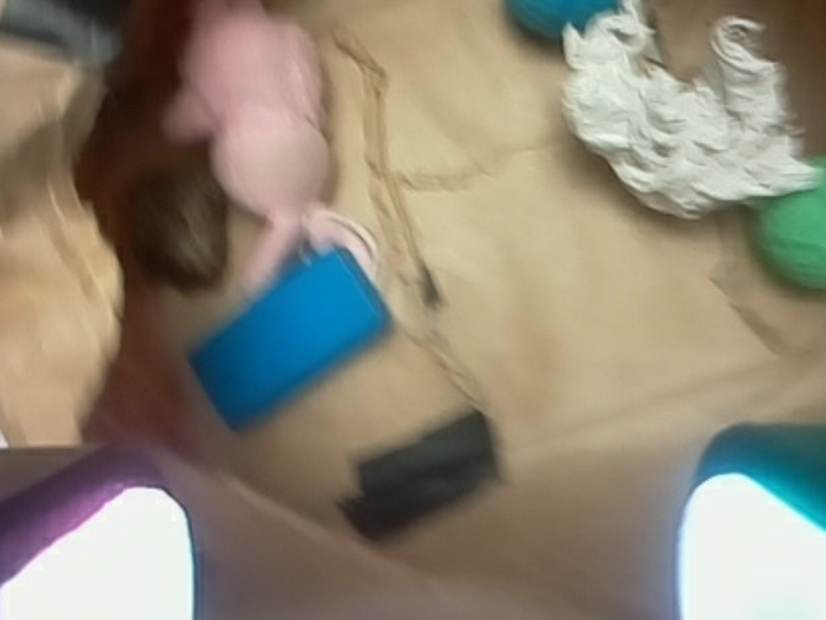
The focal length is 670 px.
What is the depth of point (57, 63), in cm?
13.1
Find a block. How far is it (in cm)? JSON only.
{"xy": [291, 334], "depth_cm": 19.7}
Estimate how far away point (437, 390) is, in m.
0.206
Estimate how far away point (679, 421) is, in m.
0.197
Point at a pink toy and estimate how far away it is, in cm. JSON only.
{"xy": [257, 112], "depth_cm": 18.9}
